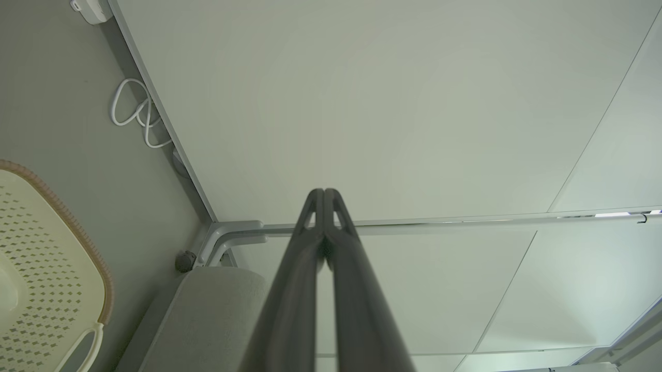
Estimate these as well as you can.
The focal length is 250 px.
Q1. Which is closer to the camera if you compare pixel (x=259, y=146) and pixel (x=60, y=111)?
A1. Pixel (x=60, y=111).

Q2. How far from the camera would you say pixel (x=476, y=272) is (millimeters)?
A2. About 1012 millimeters.

Q3. Is pixel (x=183, y=140) more distant from the camera than 320 millimeters? Return a boolean.
A3. True

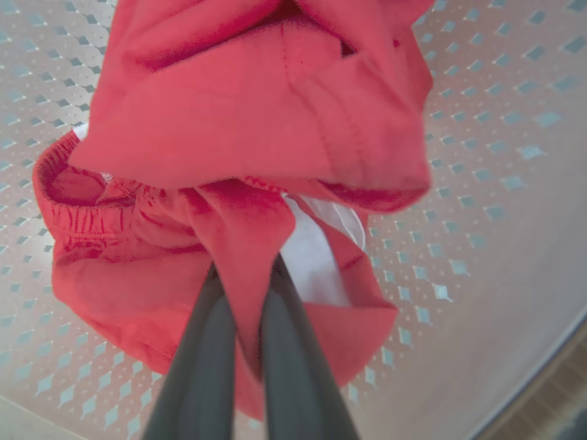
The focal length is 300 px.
Q4. How far from the camera would you say pixel (x=26, y=337) is (millimeters)?
A4. About 145 millimeters.

Q5. Is pixel (x=86, y=20) more distant from the camera than 260 millimeters? Return a boolean.
A5. False

